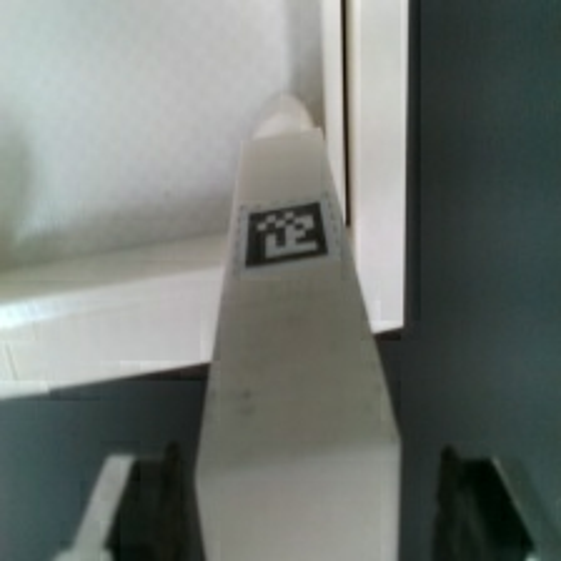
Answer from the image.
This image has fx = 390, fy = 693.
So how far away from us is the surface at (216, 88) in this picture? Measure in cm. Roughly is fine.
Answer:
19 cm
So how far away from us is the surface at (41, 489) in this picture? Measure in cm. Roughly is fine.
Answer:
25 cm
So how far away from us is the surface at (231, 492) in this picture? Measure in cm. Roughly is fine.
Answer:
6 cm
